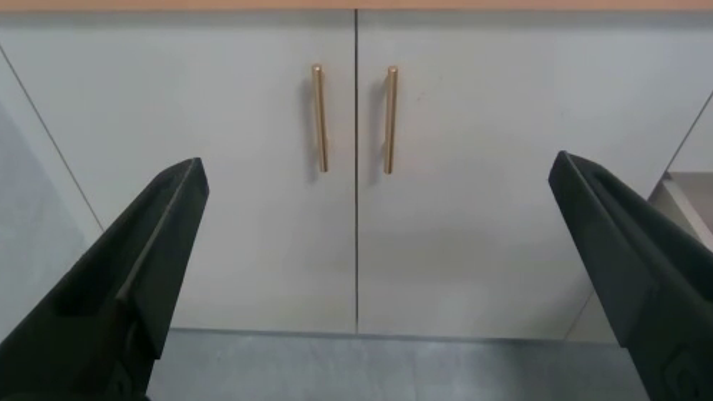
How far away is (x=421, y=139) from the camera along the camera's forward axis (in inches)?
22.43

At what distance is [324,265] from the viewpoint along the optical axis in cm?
75.8

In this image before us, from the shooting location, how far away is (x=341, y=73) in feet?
1.67

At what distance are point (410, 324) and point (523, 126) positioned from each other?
0.47 m

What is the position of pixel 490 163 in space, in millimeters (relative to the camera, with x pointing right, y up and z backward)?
(168, 46, -596)

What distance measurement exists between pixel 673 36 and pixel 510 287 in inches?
17.69

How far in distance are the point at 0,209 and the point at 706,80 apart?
32.90 inches

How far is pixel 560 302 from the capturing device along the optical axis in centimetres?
81.5

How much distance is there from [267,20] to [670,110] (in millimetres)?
463

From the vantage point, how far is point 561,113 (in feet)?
1.77

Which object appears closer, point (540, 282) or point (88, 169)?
point (88, 169)

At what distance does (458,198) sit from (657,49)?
0.28 meters

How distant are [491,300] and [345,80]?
0.49 metres

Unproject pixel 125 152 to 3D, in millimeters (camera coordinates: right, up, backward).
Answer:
(-305, 63, -597)

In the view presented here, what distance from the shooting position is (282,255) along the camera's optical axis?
741 mm

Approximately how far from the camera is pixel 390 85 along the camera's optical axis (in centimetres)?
49.1

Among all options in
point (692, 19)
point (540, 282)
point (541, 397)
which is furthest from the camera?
point (541, 397)

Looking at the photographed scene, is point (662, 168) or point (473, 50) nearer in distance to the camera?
point (473, 50)

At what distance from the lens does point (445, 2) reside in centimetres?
44.1

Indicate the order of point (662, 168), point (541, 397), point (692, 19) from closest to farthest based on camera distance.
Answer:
point (692, 19)
point (662, 168)
point (541, 397)

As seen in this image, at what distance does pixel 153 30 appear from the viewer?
18.76 inches

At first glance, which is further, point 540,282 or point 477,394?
point 477,394

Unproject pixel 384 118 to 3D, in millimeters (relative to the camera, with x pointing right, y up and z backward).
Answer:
(31, 97, -549)
